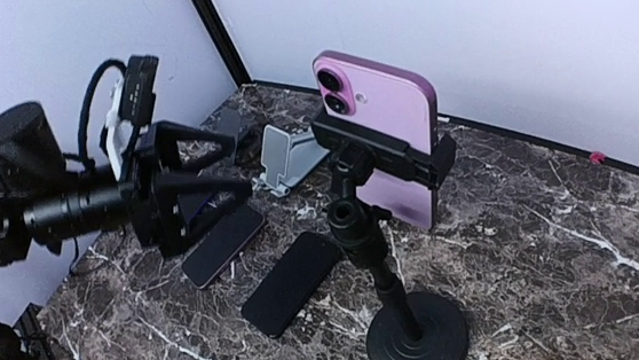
The true length of the phone at pixel (284,292), not its pixel size, is fifteen centimetres.
distance from the stand at pixel (418,330) to the phone at pixel (284,292) is roughly nineteen centimetres
Out of the phone at pixel (284,292) and the stand at pixel (418,330), the one further from the camera is the phone.
